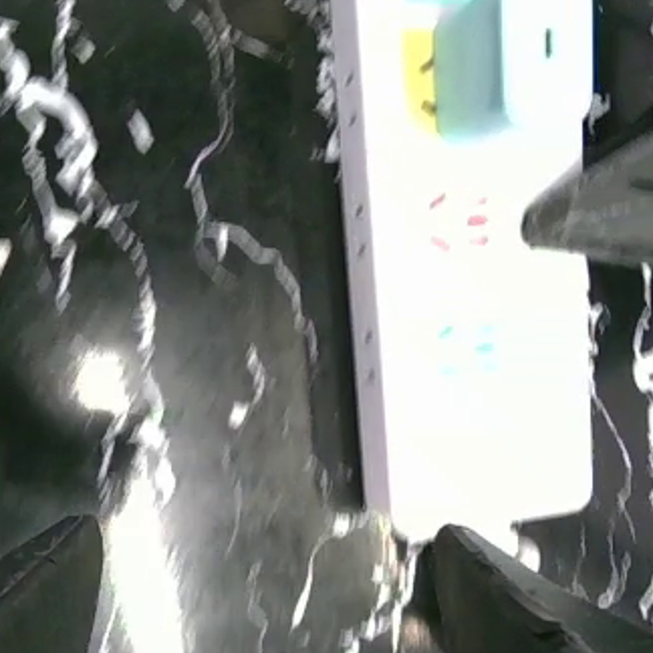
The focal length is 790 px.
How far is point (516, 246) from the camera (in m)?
0.264
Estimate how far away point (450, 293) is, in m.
0.259
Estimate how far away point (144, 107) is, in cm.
24.5
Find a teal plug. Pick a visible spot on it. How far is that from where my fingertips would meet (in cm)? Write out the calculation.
Where the fingertips would meet: at (269, 549), depth ≈ 14.9 cm
Teal plug: at (514, 47), depth ≈ 20.9 cm
Forward = object depth − fingertip depth = 20.9 − 14.9 = 6.0 cm
Right of the fingertips ≈ 6.5 cm
Down from the fingertips ≈ -12.7 cm
Straight-line distance = √(forward² + right² + down²) = √(6.0² + 6.5² + (-12.7)²) = 15.5 cm
